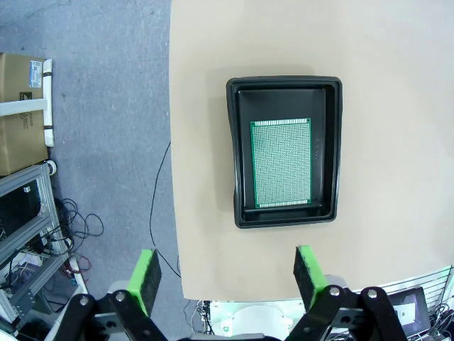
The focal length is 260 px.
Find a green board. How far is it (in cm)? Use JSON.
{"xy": [281, 162], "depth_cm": 33.3}
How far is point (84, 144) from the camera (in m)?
1.222
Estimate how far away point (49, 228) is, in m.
1.170
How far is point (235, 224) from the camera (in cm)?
36.2
